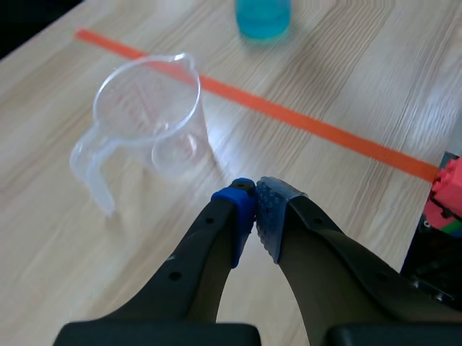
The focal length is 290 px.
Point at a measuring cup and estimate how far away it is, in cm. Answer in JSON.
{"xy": [148, 113], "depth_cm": 30.7}
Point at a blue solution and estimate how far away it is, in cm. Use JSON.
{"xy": [262, 18], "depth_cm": 36.3}
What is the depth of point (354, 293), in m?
0.067
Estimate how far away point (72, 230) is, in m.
0.276
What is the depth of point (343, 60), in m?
0.353
